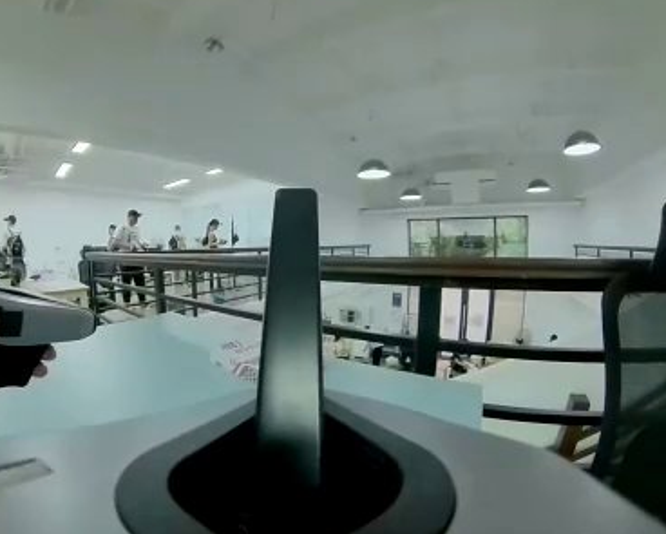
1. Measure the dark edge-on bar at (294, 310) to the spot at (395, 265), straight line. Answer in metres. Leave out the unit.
0.67
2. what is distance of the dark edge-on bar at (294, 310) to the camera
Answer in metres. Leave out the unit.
0.08
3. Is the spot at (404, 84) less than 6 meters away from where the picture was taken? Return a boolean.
True
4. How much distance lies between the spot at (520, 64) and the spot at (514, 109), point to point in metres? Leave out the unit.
0.99
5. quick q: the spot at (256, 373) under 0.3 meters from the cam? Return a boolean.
False
